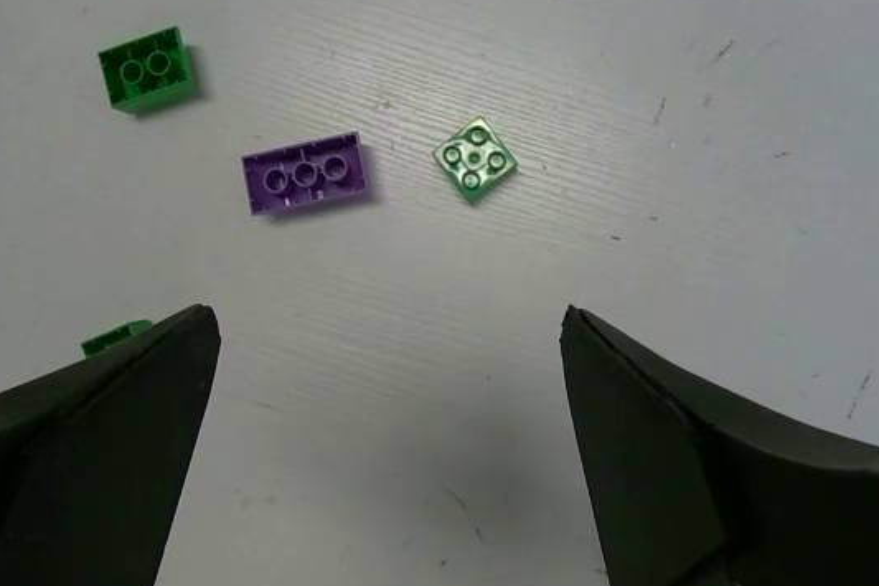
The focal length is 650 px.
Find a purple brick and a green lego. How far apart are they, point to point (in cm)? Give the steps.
Purple brick: pixel (310, 174), depth ≈ 34.1 cm
Green lego: pixel (149, 76), depth ≈ 35.2 cm
Gap in the image plane ≈ 10.6 cm
Depth gap = 35.2 - 34.1 = 1.1 cm
Straight-line distance = √(gap in the image plane² + depth gap²) = √(10.6² + 1.1²) = 10.7 cm
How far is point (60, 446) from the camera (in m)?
0.085
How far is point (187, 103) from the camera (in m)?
0.365
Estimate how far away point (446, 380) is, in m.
0.346
